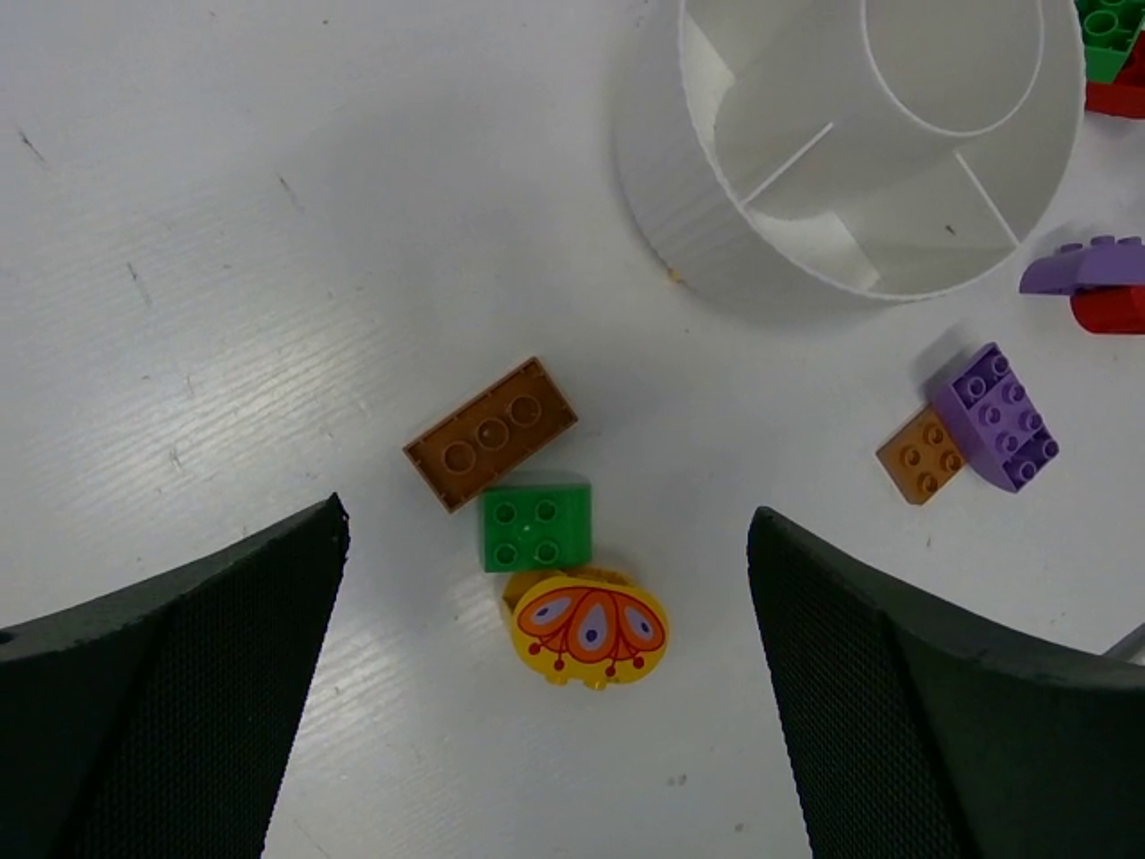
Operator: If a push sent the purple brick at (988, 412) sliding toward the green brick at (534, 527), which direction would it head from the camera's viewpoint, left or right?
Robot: left
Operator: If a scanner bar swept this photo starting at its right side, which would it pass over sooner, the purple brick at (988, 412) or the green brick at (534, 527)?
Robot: the purple brick
